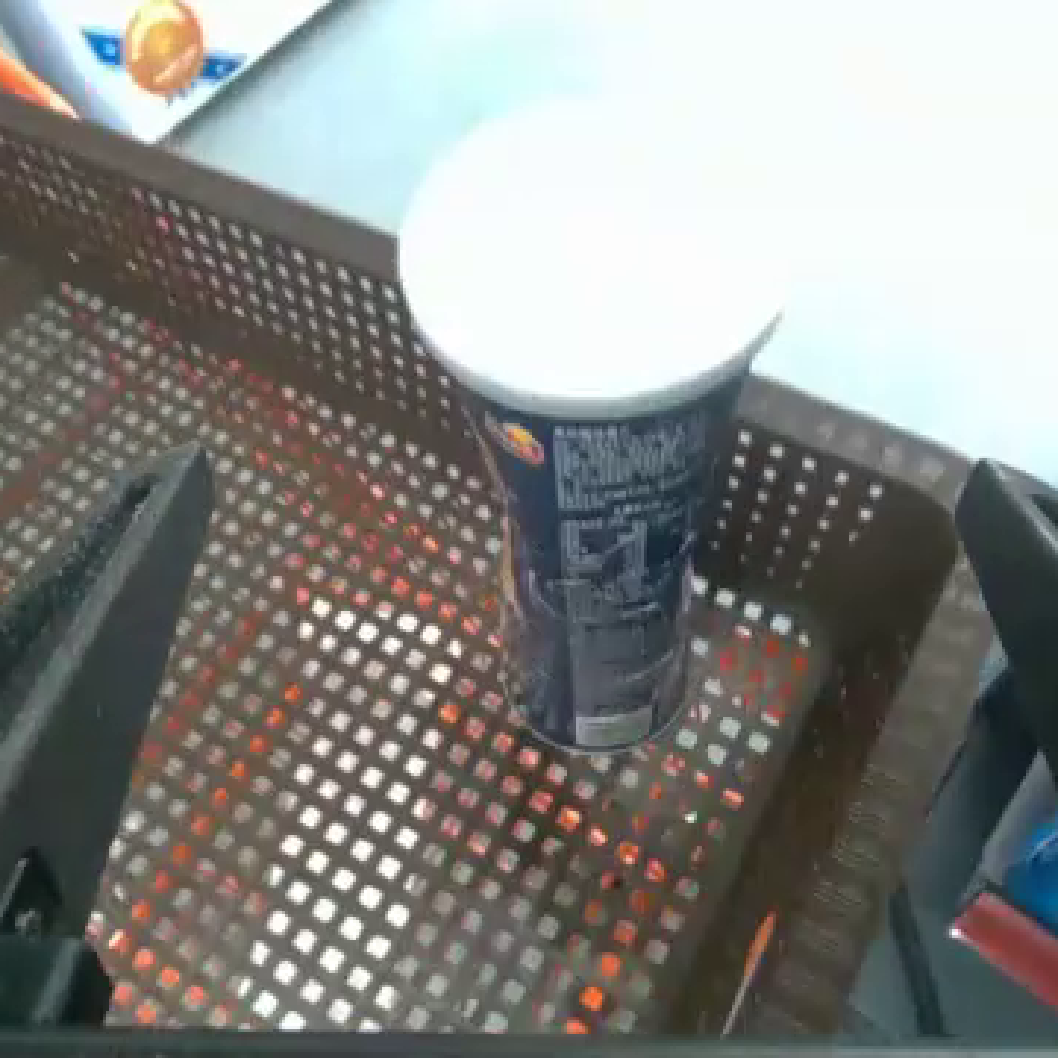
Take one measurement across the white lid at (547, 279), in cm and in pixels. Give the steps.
Physical size ~ 7.6 cm
Endpoints: (425, 335), (749, 188)
Apparent size = sqrt((749 - 425)**2 + (335 - 188)**2) = 356 px
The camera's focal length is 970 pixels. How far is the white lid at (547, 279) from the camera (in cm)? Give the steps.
Depth = focal length * physical size / apparent size = 970 * 7.6 / 356 = 20.7 cm
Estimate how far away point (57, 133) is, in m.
0.409
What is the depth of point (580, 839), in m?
0.346
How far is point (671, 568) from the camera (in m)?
0.258
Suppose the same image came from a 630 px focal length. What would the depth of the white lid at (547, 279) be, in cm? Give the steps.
Depth = focal length * physical size / apparent size = 630 * 7.6 / 356 = 13.4 cm
